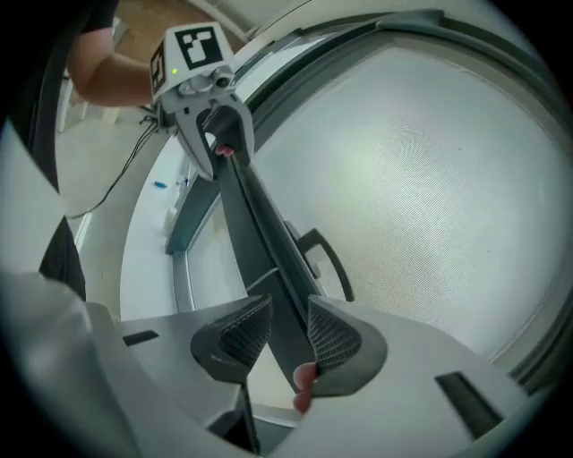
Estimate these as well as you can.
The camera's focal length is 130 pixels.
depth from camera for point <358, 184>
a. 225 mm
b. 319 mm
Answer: a
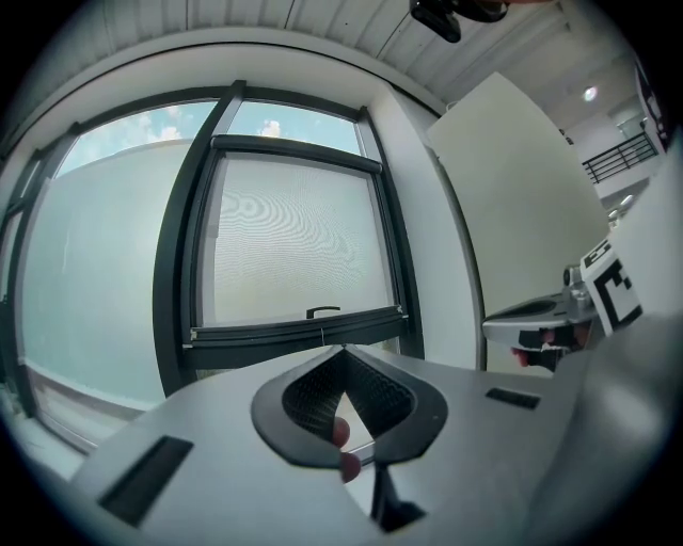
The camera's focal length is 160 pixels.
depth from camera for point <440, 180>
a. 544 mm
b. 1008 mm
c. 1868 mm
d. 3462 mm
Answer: a
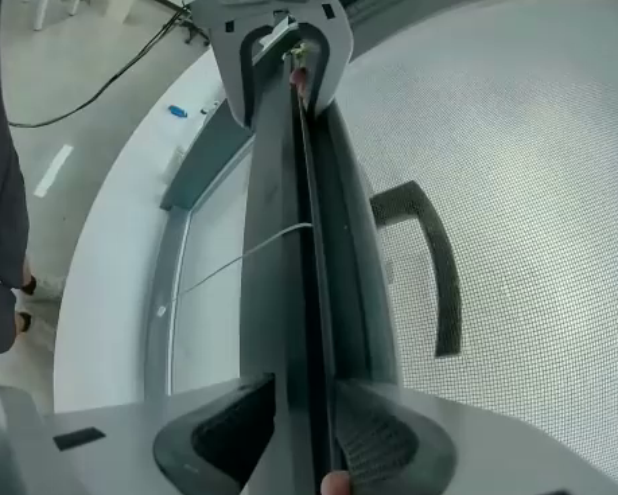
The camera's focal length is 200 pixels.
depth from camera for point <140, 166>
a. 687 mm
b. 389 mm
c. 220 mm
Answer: a
